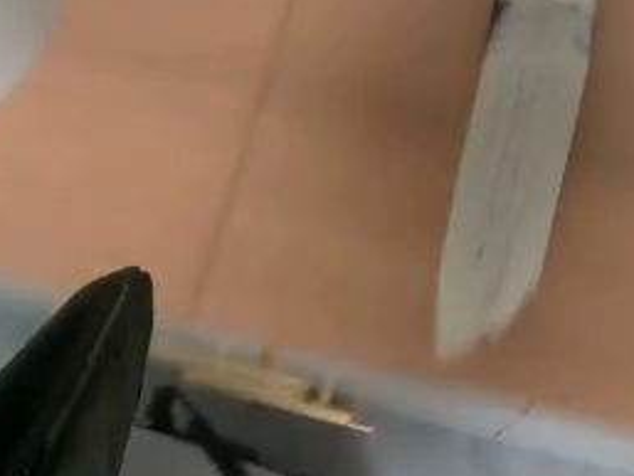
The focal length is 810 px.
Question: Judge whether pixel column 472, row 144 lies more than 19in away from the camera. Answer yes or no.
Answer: No.

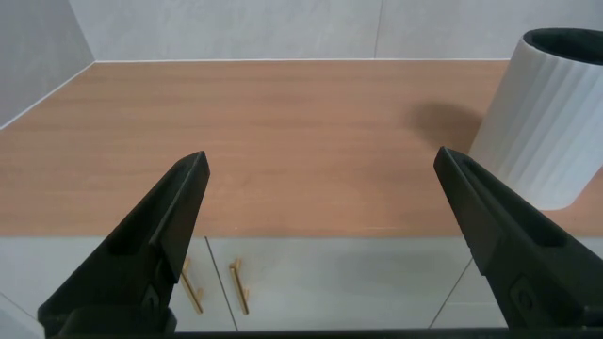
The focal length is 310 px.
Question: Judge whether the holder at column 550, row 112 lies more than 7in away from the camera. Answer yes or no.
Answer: Yes.

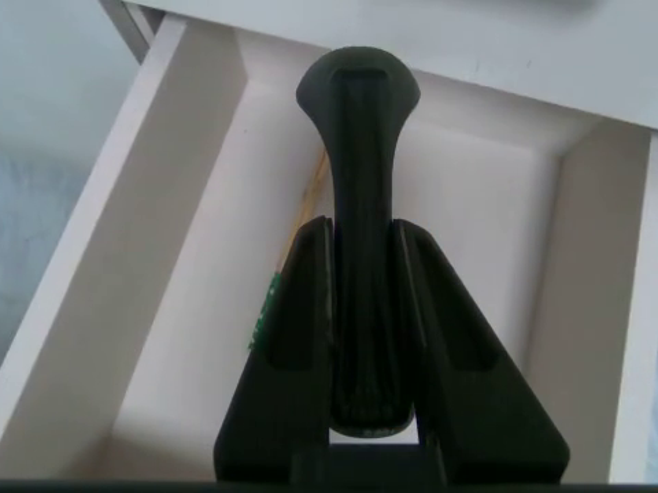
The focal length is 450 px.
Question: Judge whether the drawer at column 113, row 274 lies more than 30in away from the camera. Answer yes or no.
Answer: No.

